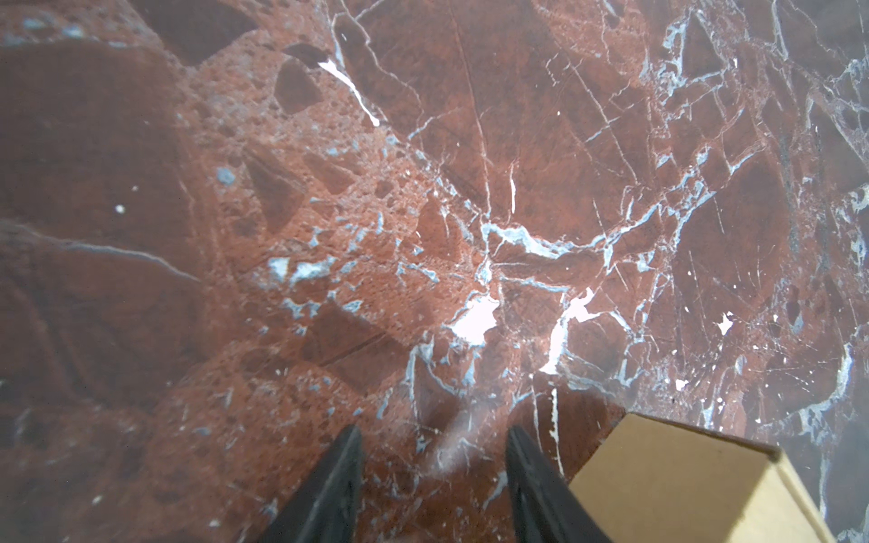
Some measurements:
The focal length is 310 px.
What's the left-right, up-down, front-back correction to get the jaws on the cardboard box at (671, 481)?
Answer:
right 7.9 centimetres; down 1.6 centimetres; back 0.2 centimetres
